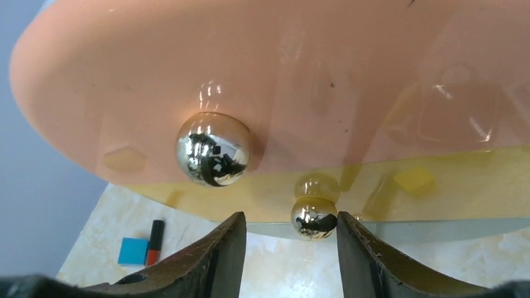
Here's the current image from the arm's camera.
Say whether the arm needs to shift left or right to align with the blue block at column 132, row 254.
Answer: left
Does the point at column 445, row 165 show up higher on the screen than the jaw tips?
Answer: yes
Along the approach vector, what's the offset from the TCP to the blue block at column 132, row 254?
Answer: 9.0 centimetres
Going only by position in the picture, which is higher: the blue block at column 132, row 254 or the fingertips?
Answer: the fingertips
